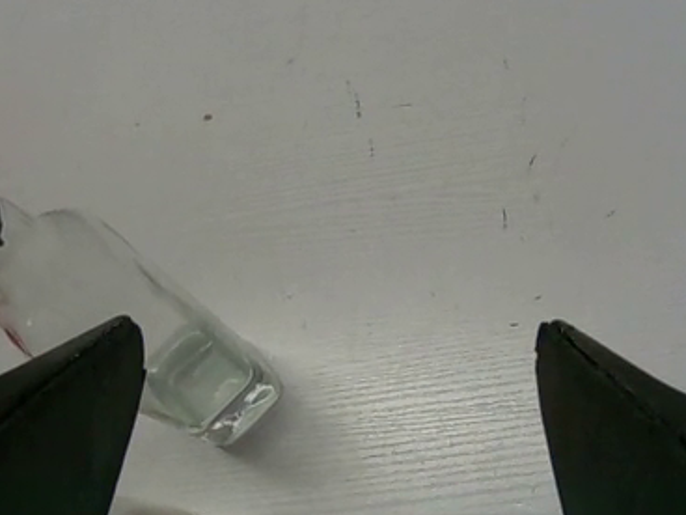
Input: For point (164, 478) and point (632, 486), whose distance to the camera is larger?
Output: Point (164, 478).
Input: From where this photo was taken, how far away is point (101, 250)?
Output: ~10.9 in.
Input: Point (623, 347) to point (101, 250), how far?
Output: ~11.2 in.
